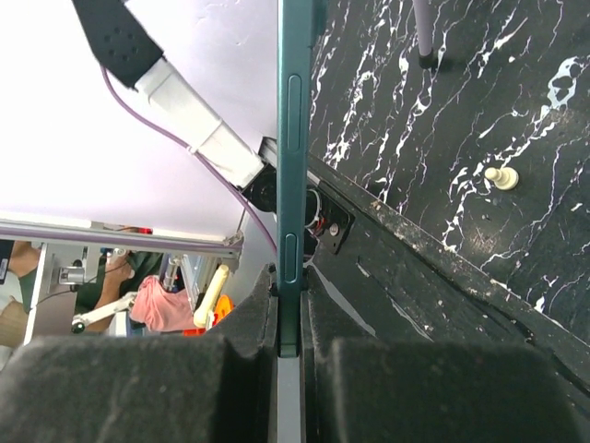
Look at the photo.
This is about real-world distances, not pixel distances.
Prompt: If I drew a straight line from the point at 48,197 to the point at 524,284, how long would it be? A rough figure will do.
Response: About 82 centimeters apart.

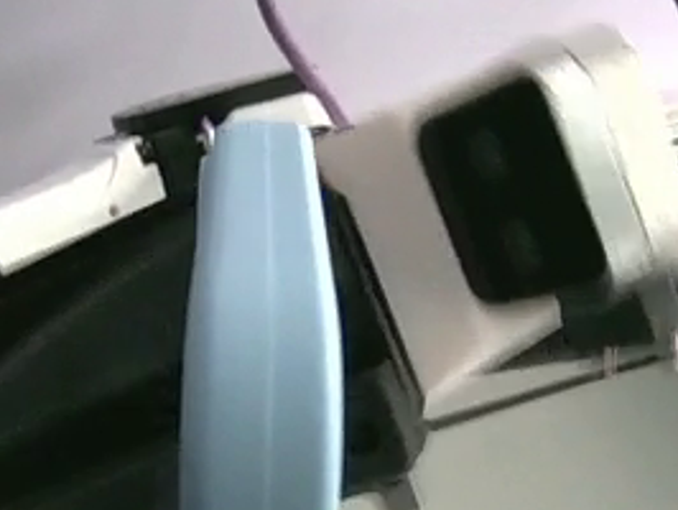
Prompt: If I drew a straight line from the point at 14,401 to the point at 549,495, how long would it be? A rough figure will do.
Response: About 307 centimeters apart.

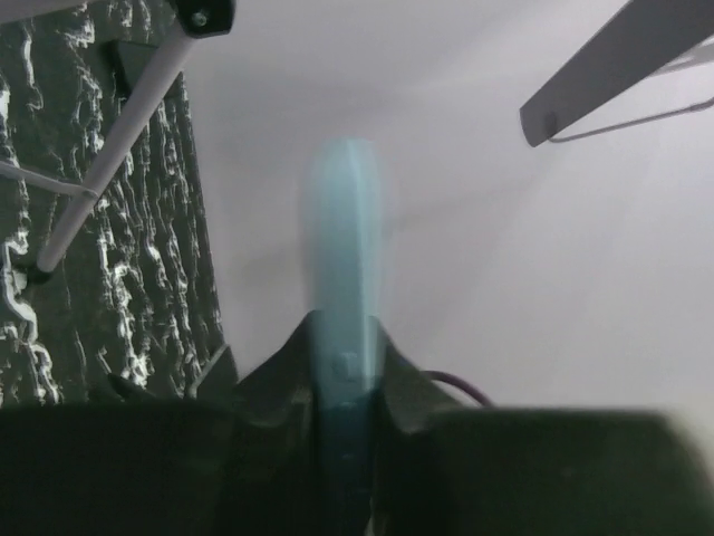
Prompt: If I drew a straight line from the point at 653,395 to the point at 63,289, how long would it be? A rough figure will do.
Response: About 82 centimeters apart.

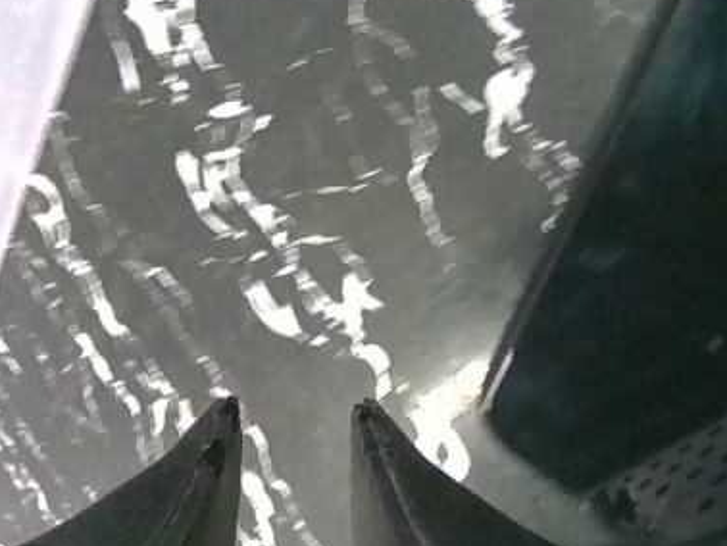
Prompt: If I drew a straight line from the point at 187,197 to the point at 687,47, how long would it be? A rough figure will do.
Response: About 18 centimeters apart.

